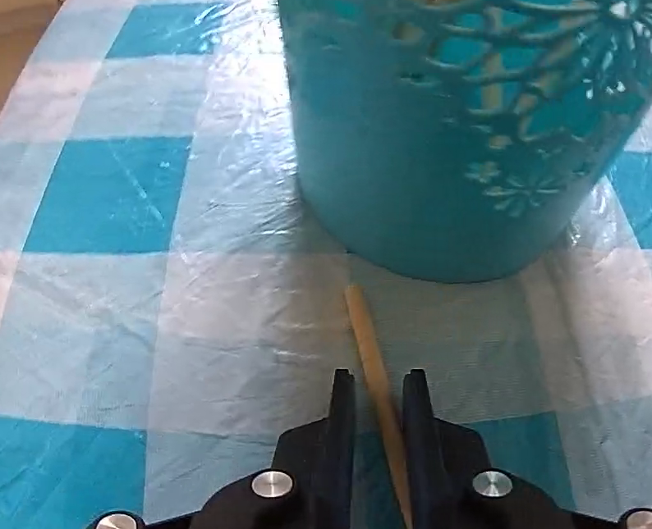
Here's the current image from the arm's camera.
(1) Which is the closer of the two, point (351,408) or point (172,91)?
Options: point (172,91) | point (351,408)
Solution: point (351,408)
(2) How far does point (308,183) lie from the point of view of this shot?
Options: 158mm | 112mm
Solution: 158mm
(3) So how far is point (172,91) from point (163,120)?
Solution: 19mm
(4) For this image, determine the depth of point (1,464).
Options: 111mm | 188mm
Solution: 111mm
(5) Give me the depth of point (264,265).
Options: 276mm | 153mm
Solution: 153mm
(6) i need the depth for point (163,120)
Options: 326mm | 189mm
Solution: 189mm
